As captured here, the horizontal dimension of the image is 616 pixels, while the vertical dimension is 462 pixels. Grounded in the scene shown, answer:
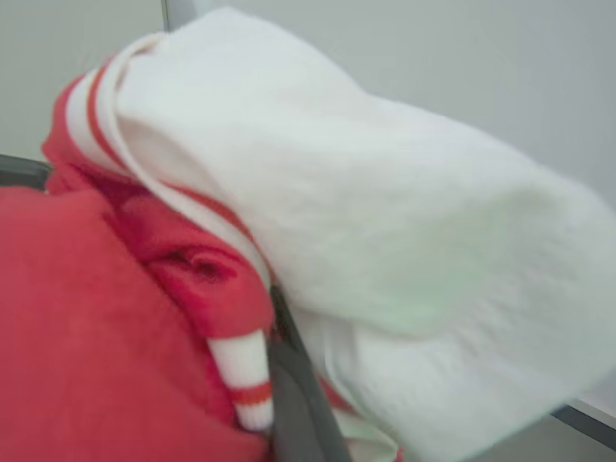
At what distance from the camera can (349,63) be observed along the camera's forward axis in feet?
2.44

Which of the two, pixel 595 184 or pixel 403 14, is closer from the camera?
pixel 595 184

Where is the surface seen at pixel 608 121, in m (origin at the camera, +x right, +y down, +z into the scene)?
(0.380, -0.138, 0.526)

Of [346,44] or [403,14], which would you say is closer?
[403,14]

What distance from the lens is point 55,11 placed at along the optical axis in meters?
0.54

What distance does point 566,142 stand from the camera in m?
0.56

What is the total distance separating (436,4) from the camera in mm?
619

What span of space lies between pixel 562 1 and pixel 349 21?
0.33 meters

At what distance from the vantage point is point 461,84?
63.1 cm

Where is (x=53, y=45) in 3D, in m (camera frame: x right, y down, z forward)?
(-0.389, -0.289, 0.535)

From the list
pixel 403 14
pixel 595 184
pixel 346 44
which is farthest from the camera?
pixel 346 44

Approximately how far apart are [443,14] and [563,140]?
0.26m

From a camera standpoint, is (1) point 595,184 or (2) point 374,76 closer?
(1) point 595,184

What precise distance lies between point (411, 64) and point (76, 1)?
54.7 cm

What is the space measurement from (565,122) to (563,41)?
102mm

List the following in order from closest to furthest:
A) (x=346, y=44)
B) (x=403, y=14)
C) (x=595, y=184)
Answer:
(x=595, y=184) → (x=403, y=14) → (x=346, y=44)

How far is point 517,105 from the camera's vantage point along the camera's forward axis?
1.932 ft

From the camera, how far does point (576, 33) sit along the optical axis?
52.0 centimetres

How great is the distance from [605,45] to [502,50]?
0.12 m

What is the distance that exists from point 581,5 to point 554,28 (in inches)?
1.34

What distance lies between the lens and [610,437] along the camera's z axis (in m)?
0.62

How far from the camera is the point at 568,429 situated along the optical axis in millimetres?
661

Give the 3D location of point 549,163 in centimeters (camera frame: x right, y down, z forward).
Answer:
(34.2, -9.5, 58.3)
